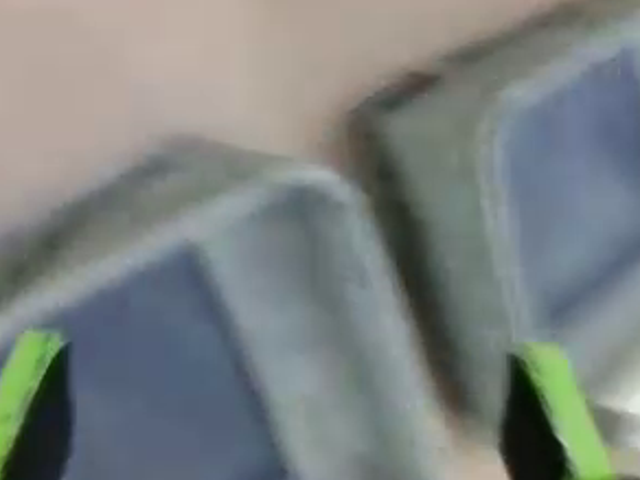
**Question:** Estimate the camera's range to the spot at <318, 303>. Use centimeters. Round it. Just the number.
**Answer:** 37

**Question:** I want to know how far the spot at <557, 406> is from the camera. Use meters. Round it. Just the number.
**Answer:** 0.12

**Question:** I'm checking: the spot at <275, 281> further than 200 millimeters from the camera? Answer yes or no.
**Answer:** yes

